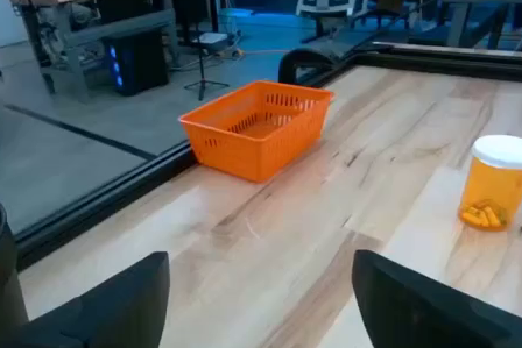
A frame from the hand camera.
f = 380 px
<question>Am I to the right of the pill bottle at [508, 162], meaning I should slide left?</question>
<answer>no</answer>
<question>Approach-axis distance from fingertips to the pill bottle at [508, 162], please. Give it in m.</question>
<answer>0.165</answer>
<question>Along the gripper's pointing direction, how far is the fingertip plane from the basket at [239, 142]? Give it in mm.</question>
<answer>269</answer>
